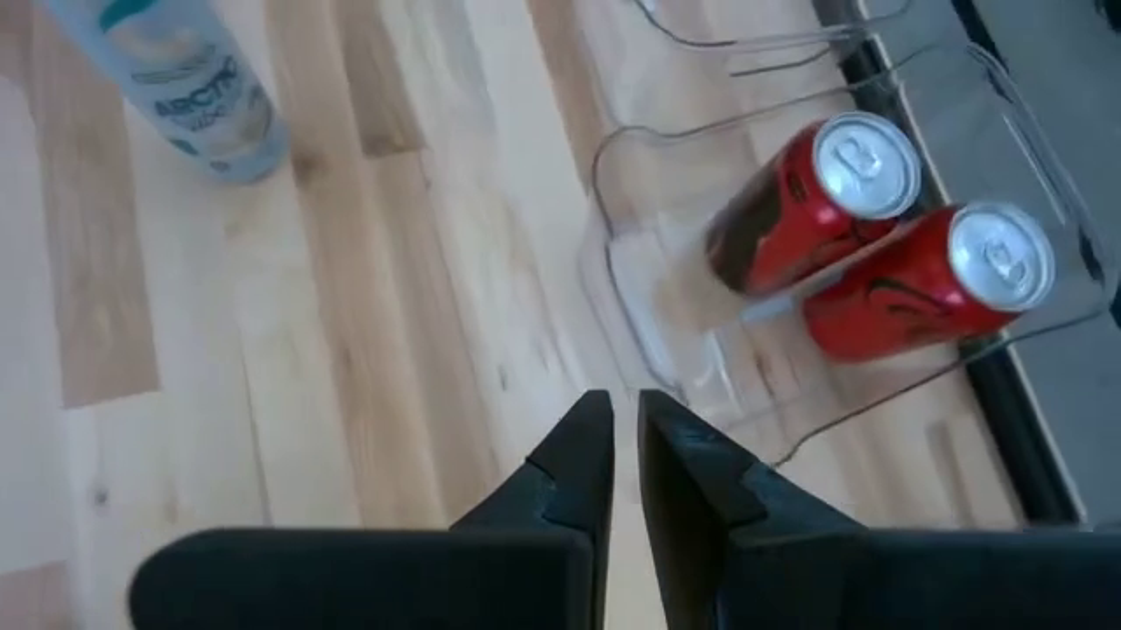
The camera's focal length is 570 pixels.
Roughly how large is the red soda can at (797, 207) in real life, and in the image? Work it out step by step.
Actual size ≈ 12.8 cm
Edges: (709, 255), (912, 145)
Apparent size = √((912 − 709)² + (255 − 145)²) = 231 px
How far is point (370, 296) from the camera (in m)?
0.338
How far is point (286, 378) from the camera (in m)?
0.319
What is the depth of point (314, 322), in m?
0.329
